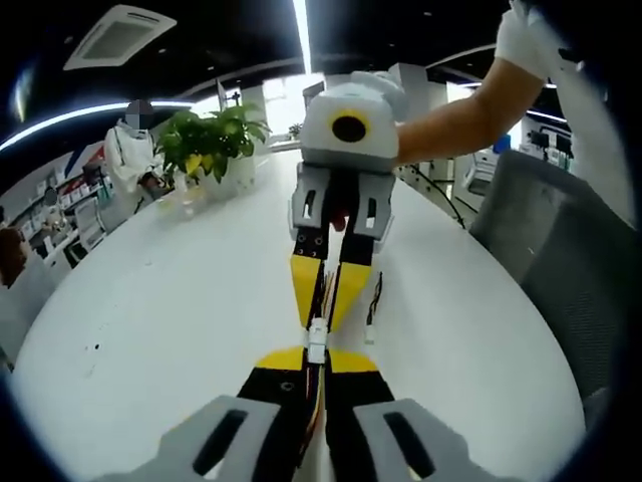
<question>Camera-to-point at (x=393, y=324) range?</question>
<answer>18.2 centimeters</answer>
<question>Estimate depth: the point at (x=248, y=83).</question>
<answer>397.1 centimeters</answer>
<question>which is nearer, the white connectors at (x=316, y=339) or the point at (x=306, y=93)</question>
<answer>The white connectors at (x=316, y=339)</answer>
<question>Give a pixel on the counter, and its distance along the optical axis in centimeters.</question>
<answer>(x=181, y=301), 23.5 centimeters</answer>
